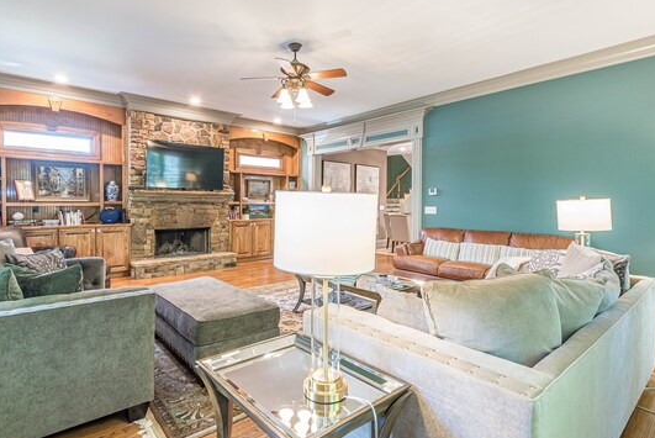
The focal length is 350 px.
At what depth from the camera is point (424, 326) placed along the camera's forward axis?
148 centimetres

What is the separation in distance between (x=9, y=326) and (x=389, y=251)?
311 inches

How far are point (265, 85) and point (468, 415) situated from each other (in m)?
4.67

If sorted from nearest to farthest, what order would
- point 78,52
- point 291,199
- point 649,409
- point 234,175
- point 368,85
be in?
1. point 291,199
2. point 649,409
3. point 78,52
4. point 368,85
5. point 234,175

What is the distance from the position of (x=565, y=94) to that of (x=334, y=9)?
3.09m

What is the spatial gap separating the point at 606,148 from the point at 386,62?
8.55ft

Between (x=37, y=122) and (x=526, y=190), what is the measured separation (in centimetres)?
685

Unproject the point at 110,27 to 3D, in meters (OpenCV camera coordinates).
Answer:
(-2.04, -1.80, 3.15)

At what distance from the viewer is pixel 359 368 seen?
53.0 inches

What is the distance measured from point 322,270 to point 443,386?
520 mm

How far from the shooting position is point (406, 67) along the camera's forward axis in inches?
165

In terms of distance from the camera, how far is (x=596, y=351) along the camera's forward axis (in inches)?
52.7

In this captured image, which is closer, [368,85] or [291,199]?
[291,199]

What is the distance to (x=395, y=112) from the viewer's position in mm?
5934

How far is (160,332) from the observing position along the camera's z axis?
2867 mm

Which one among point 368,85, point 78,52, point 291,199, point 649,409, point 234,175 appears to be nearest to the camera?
point 291,199

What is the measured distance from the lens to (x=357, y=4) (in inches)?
111

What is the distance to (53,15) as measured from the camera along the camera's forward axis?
9.62ft

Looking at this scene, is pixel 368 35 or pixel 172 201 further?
pixel 172 201

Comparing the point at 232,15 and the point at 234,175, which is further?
the point at 234,175

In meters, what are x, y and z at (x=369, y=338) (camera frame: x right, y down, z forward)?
(0.16, 0.46, 1.39)

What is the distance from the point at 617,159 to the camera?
3941mm

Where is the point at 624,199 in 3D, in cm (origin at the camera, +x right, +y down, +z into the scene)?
(317, -22, 392)
